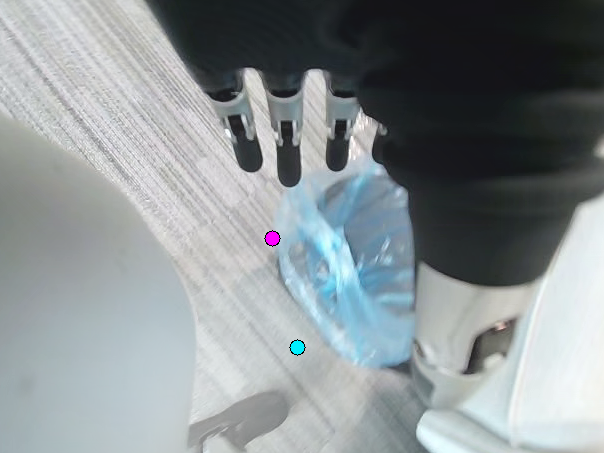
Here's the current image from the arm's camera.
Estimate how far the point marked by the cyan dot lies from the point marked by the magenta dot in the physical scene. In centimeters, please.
~21.7 cm
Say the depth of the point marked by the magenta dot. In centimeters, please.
61.1 cm, roughly.
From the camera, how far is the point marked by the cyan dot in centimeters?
The camera is 57.9 cm from the point marked by the cyan dot.
